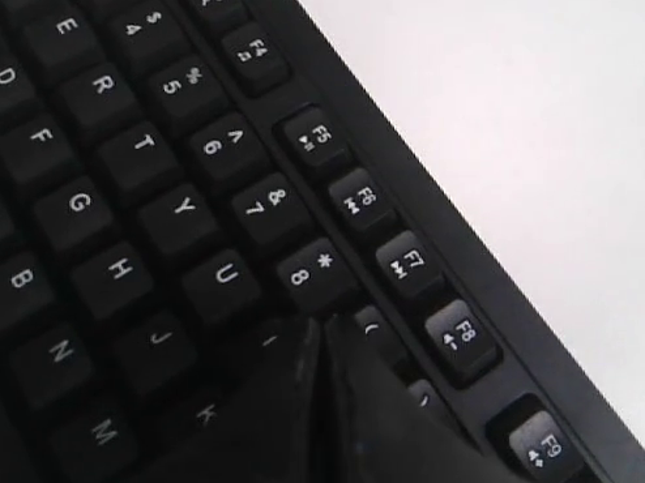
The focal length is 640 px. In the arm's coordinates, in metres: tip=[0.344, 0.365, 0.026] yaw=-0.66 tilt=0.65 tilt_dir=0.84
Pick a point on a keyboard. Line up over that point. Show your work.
Keyboard: pixel (137, 180)
Spot straight below the gripper: (312, 400)
Gap right in the picture ~ -0.042 m
Gap up in the picture ~ 0.049 m
Picture right, in the arm's axes = (cos(yaw), sin(yaw)) = (cos(-0.66), sin(-0.66)) = (0.790, -0.613)
Picture up, in the arm's axes = (-sin(yaw), cos(yaw)) = (0.613, 0.790)
Move = gap right * picture right + gap up * picture up = -0.042 * (0.790, -0.613) + 0.049 * (0.613, 0.790) = (-0.003, 0.064) m
Goal = tip + move = (0.344, 0.365) + (-0.003, 0.064) = (0.341, 0.429) m
Length of the move = sqrt((-0.003)**2 + 0.064**2) = 0.064 m
Lined up before the move (within 0.02 m)? 0.064 >= 0.02, so no
